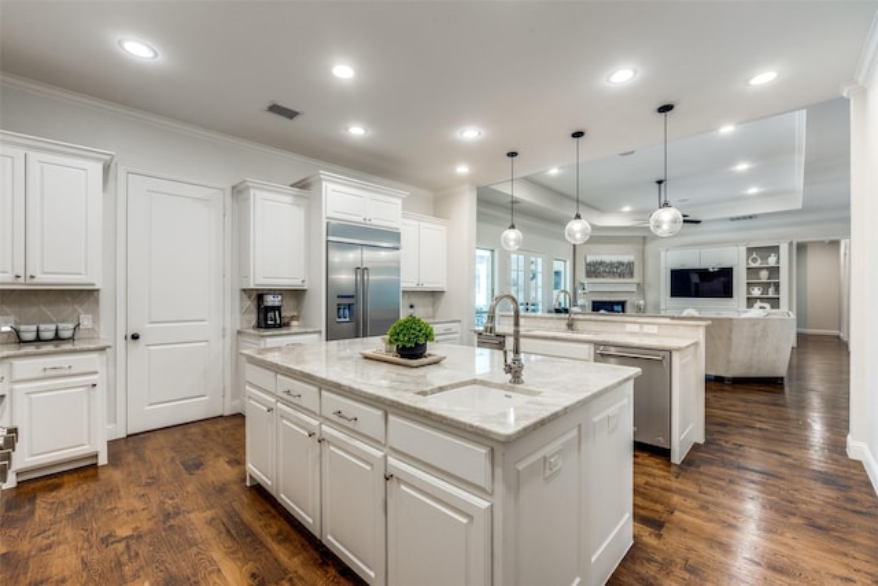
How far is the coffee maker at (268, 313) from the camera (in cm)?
403.9
